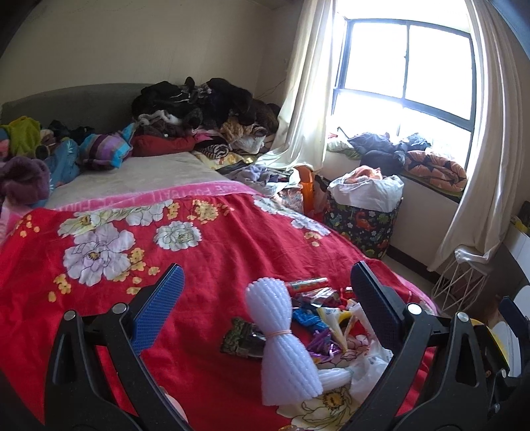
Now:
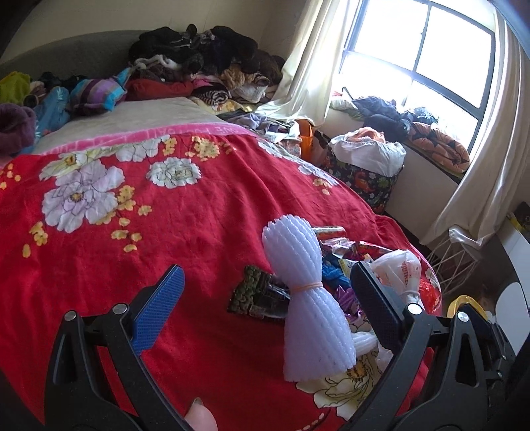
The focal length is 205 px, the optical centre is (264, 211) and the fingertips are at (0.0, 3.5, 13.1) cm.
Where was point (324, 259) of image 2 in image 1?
[302, 309]
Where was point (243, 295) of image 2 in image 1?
[230, 339]
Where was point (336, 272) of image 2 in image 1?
[314, 319]
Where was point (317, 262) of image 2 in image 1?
[284, 315]
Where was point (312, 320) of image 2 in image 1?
[280, 359]
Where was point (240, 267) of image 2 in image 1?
[230, 318]
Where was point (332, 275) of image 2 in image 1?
[309, 322]
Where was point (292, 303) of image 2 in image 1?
[266, 346]
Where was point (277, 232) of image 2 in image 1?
[254, 292]
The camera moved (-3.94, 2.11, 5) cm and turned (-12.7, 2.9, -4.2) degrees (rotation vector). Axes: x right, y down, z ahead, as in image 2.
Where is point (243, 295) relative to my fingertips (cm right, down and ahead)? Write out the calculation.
Match in image 1: (230, 339)
Lens distortion: too large to triangulate
Estimated depth ~ 17.6 cm
Right of the camera ~ -2.0 cm
Down from the camera ~ 7.7 cm
From the fingertips = (right, down, depth) - fingertips = (-2.0, 7.7, 17.6) - (0.0, 3.5, 13.1) = (-2.0, 4.2, 4.5) cm
If I closed now, would that point be between the fingertips? no
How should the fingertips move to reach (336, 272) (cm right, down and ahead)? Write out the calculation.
Match in image 1: (314, 319)
Lens distortion: large, but it has little effect on this depth
Without the rotation = (314, 319) rotated by (12.7, -2.9, 4.2) degrees = (294, 268)
Shift in x = 294 - 336 = -42 px
Pixels from centre = 294 - 264 = 30 px
Depth = (focal length * move right - pixels from centre * move ahead) / shift = (205 * (-3.94) - 30 * 5) / (-42) = (-807.7 - 150) / (-42) = -957.7 / (-42) = 22.8 cm
Right of the camera ~ 8.7 cm
Down from the camera ~ 7.4 cm
From the fingertips = (right, down, depth) - fingertips = (8.7, 7.4, 22.8) - (0.0, 3.5, 13.1) = (8.7, 3.9, 9.7) cm
If I closed now, would that point be between the fingertips? no
